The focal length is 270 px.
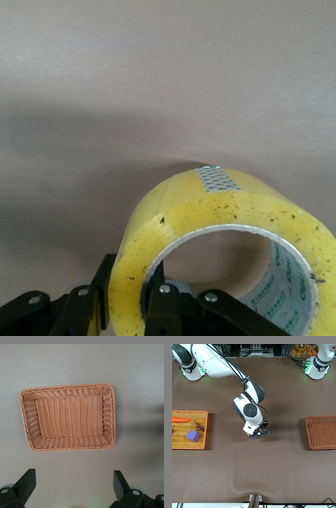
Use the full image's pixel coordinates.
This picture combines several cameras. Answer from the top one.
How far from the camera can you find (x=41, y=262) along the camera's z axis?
0.202 meters

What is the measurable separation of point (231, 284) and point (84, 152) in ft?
0.449

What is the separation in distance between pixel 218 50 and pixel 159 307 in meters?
0.146

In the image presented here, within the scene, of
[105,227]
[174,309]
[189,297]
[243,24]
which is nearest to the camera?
[174,309]

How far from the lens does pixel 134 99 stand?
0.579ft

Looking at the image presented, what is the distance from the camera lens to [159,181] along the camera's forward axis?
184 mm

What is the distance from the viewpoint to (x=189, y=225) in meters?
0.114

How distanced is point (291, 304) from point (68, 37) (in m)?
0.202

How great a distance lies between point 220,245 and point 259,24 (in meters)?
0.141

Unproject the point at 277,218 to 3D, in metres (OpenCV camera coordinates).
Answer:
(0.045, 0.020, 0.113)

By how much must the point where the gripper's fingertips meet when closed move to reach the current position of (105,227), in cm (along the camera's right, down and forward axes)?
(-2.4, -1.7, 3.1)

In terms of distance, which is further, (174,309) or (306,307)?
(306,307)

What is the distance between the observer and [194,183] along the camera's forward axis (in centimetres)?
13.3

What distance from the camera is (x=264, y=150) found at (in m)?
0.178

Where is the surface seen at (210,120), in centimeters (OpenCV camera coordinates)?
(2.7, -3.0, 17.6)

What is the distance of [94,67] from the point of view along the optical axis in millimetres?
175

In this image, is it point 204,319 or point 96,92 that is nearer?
point 204,319

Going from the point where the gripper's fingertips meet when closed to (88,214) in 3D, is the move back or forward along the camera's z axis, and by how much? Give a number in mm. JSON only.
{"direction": "forward", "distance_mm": 30}

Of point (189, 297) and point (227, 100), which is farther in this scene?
point (227, 100)

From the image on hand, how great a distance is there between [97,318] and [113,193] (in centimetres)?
9.0

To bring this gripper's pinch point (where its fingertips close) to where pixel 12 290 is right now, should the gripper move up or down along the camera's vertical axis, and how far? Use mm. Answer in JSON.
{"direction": "down", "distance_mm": 38}

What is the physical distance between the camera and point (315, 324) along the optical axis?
0.406ft

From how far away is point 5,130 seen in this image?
0.186 meters

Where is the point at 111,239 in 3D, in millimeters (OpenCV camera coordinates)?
(-41, 52, 194)

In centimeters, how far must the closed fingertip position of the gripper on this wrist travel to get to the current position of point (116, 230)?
3.7

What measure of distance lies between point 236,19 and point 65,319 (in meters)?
0.177

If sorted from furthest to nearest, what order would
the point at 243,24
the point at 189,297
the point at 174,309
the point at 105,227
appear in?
the point at 105,227 > the point at 243,24 > the point at 189,297 > the point at 174,309
